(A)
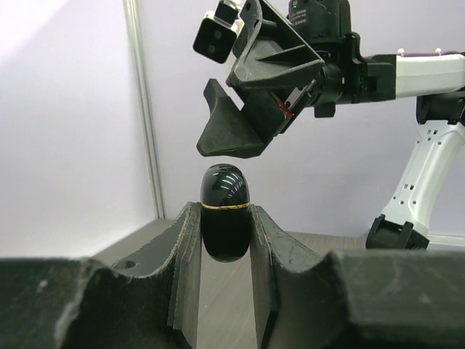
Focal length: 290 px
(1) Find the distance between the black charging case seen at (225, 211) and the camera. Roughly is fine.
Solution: 118 mm
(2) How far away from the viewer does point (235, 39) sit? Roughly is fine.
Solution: 312 mm
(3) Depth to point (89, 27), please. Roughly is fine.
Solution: 805 mm
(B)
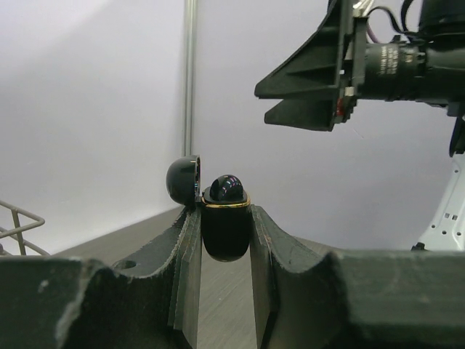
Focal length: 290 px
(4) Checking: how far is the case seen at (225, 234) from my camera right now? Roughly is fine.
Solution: 137 mm
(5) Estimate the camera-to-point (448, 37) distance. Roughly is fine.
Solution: 262 mm
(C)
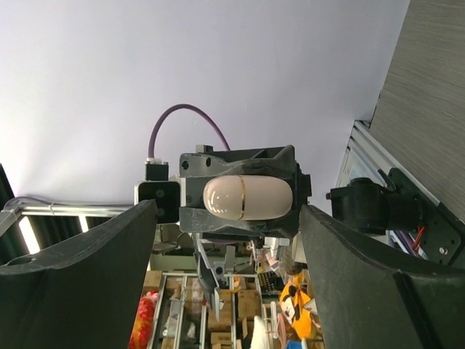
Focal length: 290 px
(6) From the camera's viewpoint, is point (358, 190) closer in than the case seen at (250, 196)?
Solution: No
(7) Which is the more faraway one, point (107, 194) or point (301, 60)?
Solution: Point (107, 194)
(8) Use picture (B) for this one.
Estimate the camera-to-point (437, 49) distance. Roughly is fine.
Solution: 262 mm
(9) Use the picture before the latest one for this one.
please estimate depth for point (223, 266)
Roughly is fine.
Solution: 655 mm
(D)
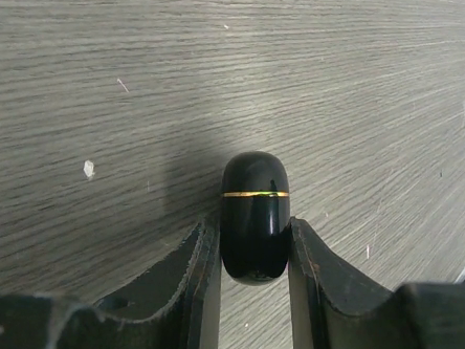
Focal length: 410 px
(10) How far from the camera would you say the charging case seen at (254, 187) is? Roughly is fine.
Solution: 130 mm
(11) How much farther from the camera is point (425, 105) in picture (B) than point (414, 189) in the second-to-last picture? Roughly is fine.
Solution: 183 mm
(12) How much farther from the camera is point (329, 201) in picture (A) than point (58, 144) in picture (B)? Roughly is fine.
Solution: 125 mm
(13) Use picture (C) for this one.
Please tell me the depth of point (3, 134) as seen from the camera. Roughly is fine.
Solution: 728 mm
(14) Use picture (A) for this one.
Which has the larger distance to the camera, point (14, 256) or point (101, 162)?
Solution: Point (101, 162)
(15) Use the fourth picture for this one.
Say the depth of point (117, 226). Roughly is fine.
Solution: 136 mm
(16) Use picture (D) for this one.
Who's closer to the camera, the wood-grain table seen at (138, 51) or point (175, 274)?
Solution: Point (175, 274)
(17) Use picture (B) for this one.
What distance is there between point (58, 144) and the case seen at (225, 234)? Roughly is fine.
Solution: 709 mm
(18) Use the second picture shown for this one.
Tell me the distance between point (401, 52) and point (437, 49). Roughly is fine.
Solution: 30 mm
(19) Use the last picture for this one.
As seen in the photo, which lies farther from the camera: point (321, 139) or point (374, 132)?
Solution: Point (374, 132)
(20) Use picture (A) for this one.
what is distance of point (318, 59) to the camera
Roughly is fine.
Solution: 220 mm
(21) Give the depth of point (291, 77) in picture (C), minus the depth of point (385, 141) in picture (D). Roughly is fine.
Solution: 403 mm
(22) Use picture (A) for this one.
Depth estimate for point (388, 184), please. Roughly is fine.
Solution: 753 mm
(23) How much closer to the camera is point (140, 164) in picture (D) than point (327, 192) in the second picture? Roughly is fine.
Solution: 690 mm
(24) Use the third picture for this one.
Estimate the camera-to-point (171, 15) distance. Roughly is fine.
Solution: 601 mm
